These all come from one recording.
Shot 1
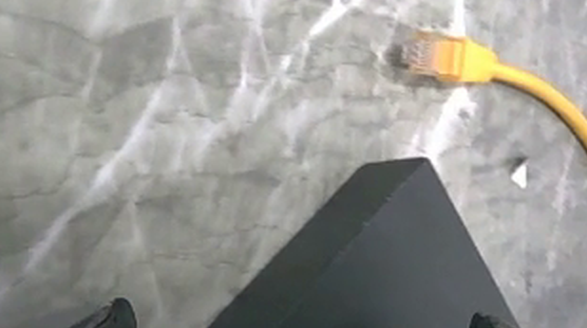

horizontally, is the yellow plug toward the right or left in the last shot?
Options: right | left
right
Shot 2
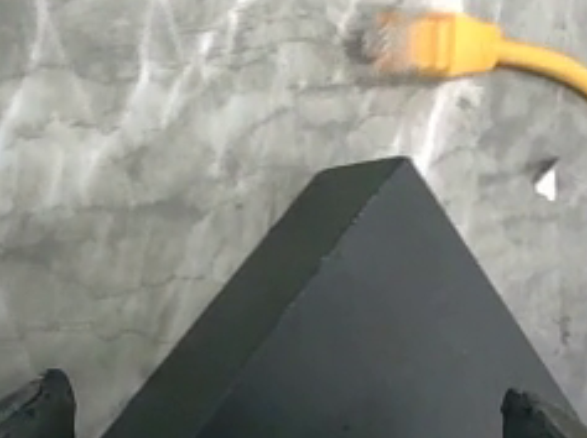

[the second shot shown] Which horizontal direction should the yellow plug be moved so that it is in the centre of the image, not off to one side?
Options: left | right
left
